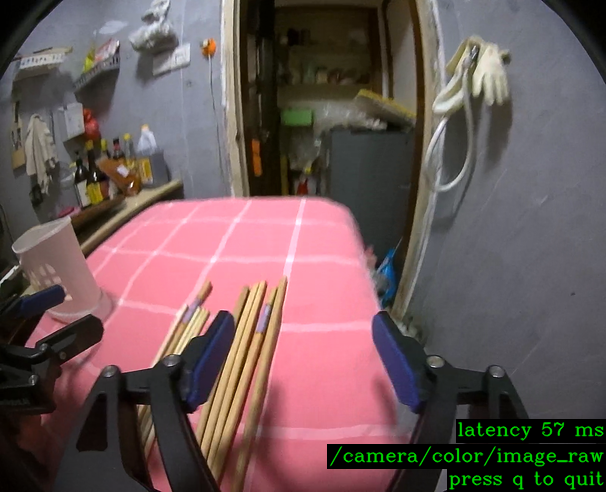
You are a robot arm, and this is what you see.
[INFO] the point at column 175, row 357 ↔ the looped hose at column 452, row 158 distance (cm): 91
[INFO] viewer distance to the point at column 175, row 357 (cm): 7
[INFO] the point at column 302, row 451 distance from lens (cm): 11
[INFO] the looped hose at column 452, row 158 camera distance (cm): 66
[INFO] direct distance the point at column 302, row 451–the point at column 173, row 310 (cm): 19
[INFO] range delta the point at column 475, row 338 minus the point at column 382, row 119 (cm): -47
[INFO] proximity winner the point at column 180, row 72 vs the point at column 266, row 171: point at column 180, row 72
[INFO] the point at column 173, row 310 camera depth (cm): 23
